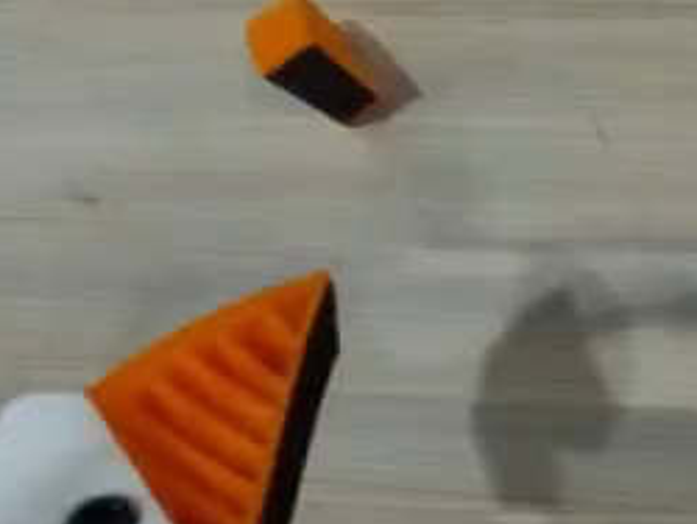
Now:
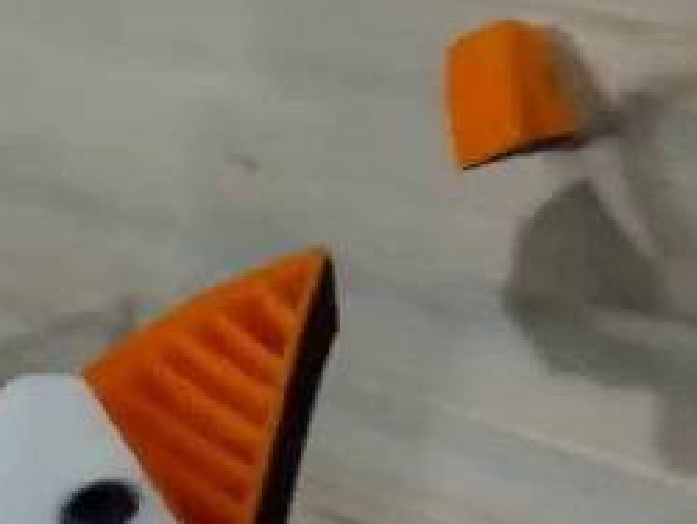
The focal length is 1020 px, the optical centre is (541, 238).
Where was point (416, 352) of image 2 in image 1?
hidden
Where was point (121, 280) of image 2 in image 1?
out of view
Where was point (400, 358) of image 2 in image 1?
hidden
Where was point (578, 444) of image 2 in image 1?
[438, 384]
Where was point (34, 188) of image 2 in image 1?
out of view
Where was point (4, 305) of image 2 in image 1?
out of view
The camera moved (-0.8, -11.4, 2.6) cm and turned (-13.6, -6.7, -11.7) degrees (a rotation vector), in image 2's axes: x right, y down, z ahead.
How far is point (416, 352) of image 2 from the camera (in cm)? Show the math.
In image 1: hidden, so can't triangulate
Depth ≈ 36.9 cm
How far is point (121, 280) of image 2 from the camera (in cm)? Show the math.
In image 1: out of view, so can't triangulate
Depth ≈ 38.7 cm
